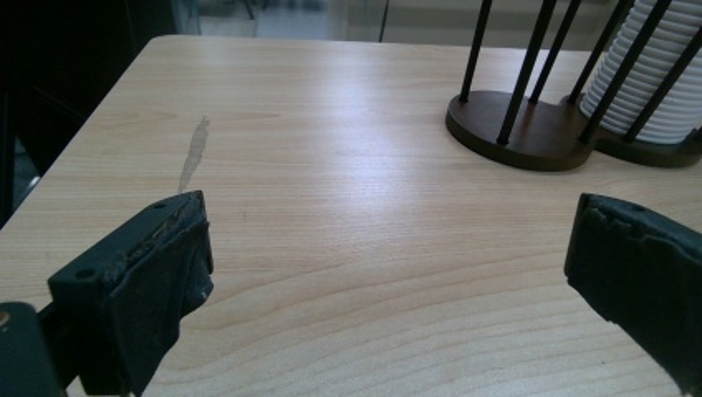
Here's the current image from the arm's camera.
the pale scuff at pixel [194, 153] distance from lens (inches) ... 8.7
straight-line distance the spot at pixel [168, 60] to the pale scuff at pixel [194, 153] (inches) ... 6.6
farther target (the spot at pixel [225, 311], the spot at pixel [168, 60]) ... spot at pixel [168, 60]
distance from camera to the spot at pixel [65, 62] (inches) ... 40.7
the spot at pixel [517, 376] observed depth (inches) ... 5.1
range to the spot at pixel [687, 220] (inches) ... 8.4
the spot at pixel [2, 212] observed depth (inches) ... 38.9
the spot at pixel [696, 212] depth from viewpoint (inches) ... 8.6
